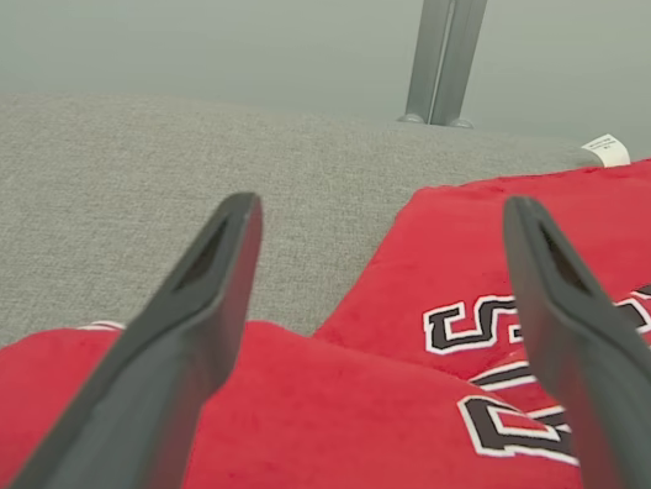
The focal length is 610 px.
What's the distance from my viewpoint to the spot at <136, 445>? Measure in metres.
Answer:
0.069
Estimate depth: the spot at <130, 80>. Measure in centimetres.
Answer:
76.0
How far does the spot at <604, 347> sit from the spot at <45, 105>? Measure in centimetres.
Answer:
44.0
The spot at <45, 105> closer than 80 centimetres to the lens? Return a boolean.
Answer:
True
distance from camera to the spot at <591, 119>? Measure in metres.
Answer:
0.761
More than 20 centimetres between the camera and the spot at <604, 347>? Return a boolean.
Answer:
False
